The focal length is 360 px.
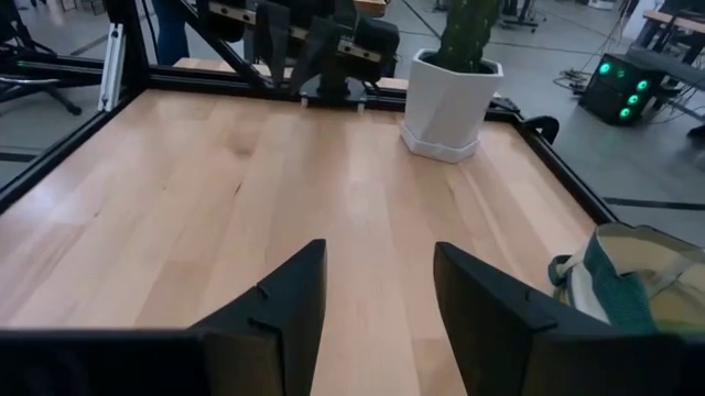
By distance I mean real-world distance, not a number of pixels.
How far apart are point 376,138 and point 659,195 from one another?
2.38 metres

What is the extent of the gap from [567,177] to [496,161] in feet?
0.35

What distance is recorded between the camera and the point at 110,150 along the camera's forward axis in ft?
1.60

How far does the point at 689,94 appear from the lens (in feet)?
9.90

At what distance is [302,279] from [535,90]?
12.877ft

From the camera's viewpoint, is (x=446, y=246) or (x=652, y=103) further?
(x=652, y=103)

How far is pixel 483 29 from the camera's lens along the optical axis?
48.3 cm

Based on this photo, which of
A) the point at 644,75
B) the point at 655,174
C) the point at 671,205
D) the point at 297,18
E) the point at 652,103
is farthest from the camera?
the point at 652,103

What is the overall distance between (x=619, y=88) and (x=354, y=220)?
11.117 feet

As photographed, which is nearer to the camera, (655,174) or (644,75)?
(655,174)

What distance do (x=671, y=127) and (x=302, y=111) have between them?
3.75 metres

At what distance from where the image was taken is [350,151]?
55.6 cm

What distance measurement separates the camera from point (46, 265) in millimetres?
329

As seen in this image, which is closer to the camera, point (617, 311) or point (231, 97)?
point (617, 311)

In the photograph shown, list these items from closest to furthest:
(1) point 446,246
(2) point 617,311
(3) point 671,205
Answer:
(1) point 446,246, (2) point 617,311, (3) point 671,205

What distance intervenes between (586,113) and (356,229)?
3423mm

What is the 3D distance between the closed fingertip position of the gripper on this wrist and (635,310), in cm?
18.1

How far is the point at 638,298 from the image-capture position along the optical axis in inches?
7.96

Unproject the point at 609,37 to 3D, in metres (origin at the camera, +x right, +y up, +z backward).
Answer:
(3.038, 1.864, -4.149)

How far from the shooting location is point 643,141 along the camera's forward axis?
9.027 feet

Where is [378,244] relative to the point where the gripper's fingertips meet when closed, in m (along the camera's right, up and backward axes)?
(0.021, -0.035, -0.292)

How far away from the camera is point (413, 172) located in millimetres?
530

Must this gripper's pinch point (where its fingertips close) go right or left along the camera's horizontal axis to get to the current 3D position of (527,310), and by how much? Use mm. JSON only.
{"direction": "right", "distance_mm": 22}

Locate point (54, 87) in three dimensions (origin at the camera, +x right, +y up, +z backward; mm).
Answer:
(-1572, 583, -1886)

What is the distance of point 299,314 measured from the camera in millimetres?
69

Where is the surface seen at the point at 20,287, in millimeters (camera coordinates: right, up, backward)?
(-286, -79, -309)

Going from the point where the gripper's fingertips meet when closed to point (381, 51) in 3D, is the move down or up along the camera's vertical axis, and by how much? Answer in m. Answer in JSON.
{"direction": "up", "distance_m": 0.170}
